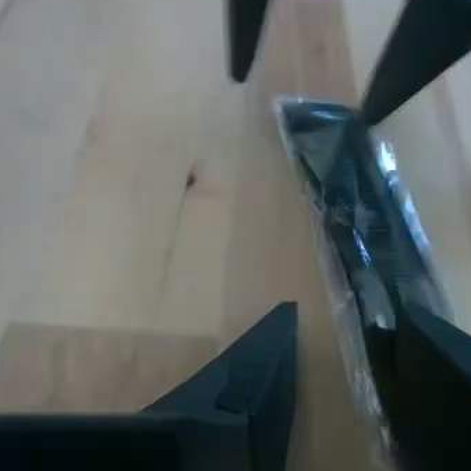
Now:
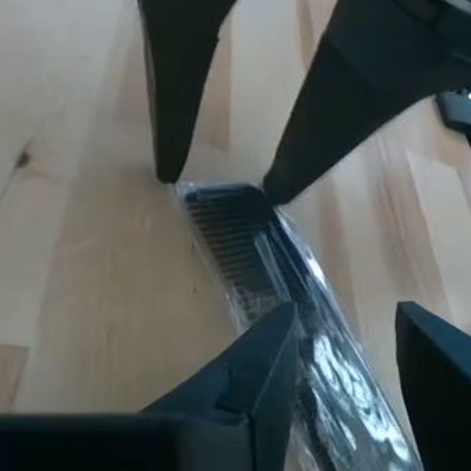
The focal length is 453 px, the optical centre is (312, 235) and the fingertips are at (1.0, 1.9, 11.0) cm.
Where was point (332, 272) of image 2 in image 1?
out of view
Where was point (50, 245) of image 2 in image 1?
[222, 250]
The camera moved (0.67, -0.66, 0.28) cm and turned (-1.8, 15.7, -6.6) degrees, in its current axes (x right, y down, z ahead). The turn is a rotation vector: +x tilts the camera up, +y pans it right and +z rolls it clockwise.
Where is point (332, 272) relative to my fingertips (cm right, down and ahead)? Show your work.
Match in image 1: out of view, so can't triangulate
Estimated depth: about 14.8 cm
Right of the camera = (x - centre x) * depth / focal length = (332 - 312) * 14.8 / 453 = 0.7 cm
Down from the camera = (y - centre y) * depth / focal length = (272 - 235) * 14.8 / 453 = 1.2 cm
From the fingertips = (right, down, depth) - fingertips = (0.7, 1.2, 14.8) - (1.0, 1.9, 11.0) = (-0.3, -0.7, 3.8) cm
Between the fingers? no
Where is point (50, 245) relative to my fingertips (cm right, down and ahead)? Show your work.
Match in image 1: (222, 250)
Lens distortion: small, but the parallax is too slight for a reliable depth
Estimated depth: about 10.6 cm
Right of the camera = (x - centre x) * depth / focal length = (50 - 312) * 10.6 / 453 = -6.1 cm
Down from the camera = (y - centre y) * depth / focal length = (245 - 235) * 10.6 / 453 = 0.2 cm
From the fingertips = (right, down, depth) - fingertips = (-6.1, 0.2, 10.6) - (1.0, 1.9, 11.0) = (-7.1, -1.7, -0.4) cm
Between the fingers? no
